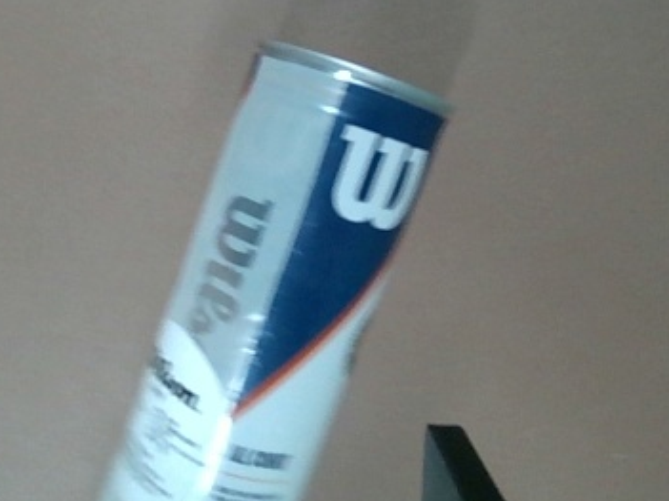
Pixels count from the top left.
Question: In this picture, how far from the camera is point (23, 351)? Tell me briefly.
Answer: 12.7 inches, roughly.

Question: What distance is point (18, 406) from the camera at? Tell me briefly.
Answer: Maybe 12.9 inches.

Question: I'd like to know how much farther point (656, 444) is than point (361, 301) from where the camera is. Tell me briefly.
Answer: Roughly 3.4 inches.

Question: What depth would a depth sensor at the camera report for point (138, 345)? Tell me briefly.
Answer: Point (138, 345) sits about 12.8 inches away.

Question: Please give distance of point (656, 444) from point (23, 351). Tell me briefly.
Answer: About 11.1 inches, straight-line.

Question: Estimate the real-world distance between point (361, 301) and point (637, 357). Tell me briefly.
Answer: Roughly 5.8 inches.

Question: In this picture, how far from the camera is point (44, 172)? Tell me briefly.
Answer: Its depth is about 12.1 inches.

